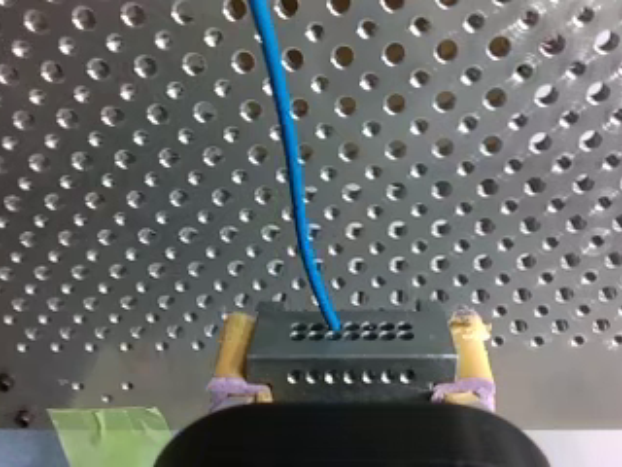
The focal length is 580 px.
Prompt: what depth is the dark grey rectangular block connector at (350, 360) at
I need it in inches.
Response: 4.2 inches.

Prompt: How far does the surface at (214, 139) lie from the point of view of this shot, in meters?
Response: 0.254 meters.

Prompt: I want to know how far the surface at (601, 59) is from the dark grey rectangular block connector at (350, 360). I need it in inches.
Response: 7.0 inches.

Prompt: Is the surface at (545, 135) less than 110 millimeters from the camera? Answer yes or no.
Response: No.

